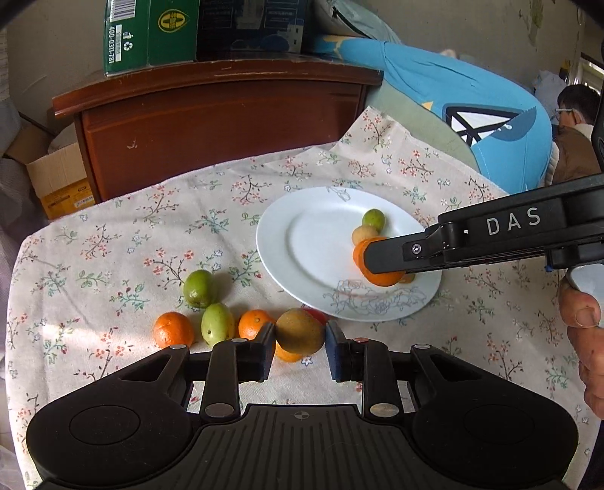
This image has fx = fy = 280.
What's the distance from my viewpoint to the brown kiwi-like fruit near (300, 331)?
A) 56.3 cm
B) 14.1 cm
C) 28.2 cm
B

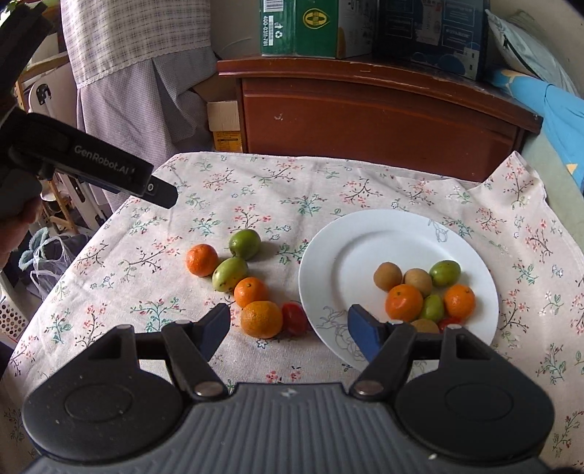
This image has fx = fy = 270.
What's the distance from my viewpoint to the red fruit near (294, 318)?
A) 12.4 cm
B) 7.3 cm
C) 21.0 cm
D) 4.3 cm
C

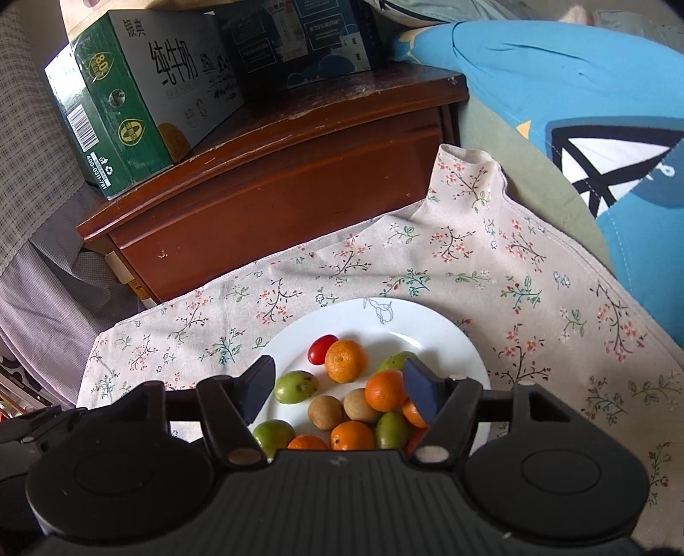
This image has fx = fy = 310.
What's the distance from my viewpoint to the plate near (432, 331)?
A) 25.3 cm
B) 15.7 cm
A

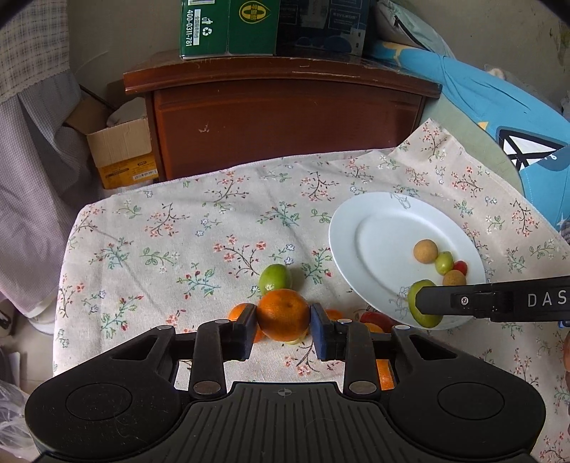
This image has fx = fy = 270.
What's the distance from my viewpoint to the floral tablecloth near (185, 242)?
A) 27.4 cm
B) 44.6 cm
A

